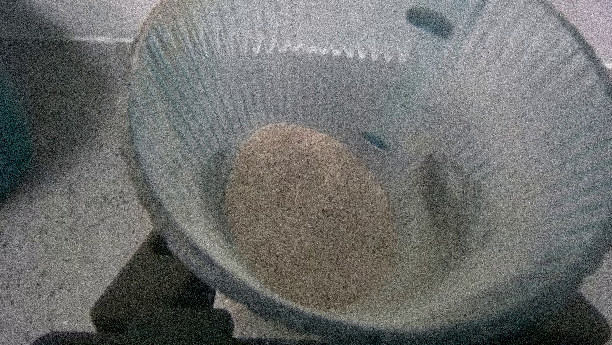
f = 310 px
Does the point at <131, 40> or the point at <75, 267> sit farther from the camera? point at <131, 40>
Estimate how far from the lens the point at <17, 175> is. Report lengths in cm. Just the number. 17.6
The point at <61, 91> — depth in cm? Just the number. 21.8
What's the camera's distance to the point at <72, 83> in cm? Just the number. 22.3
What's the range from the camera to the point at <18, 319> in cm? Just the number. 14.8
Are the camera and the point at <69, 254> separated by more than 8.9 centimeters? Yes.
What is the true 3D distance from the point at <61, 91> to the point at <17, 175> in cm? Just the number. 7.4
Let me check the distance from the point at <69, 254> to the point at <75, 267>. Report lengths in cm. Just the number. 0.9
